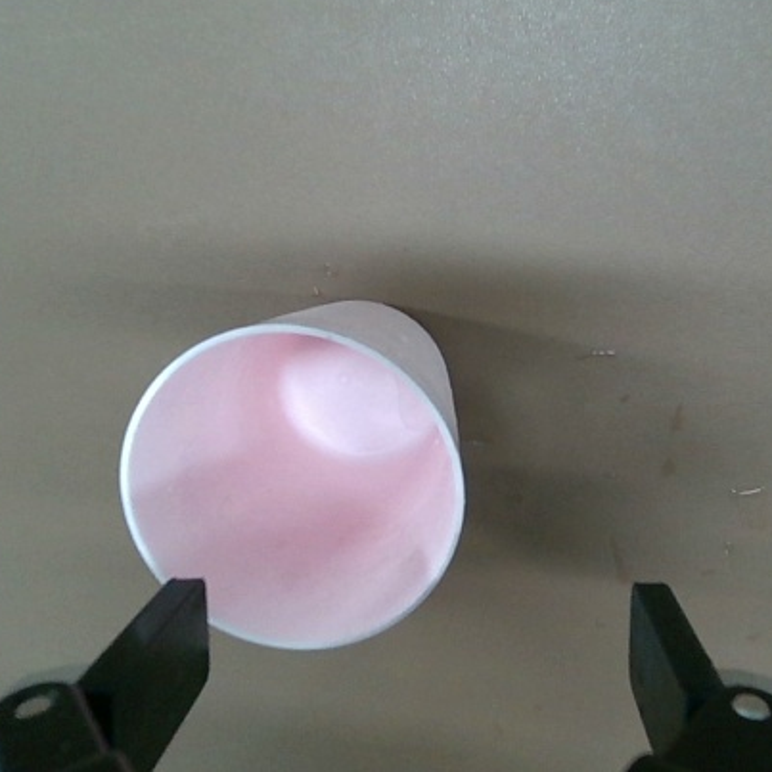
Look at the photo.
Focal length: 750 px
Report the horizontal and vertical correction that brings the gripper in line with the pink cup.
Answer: To center the pink cup on the tool axis, the gripper moves 44 mm to the left and 11 mm up.
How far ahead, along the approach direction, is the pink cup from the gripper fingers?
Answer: To be level with the pink cup, the gripper must still advance 70 mm.
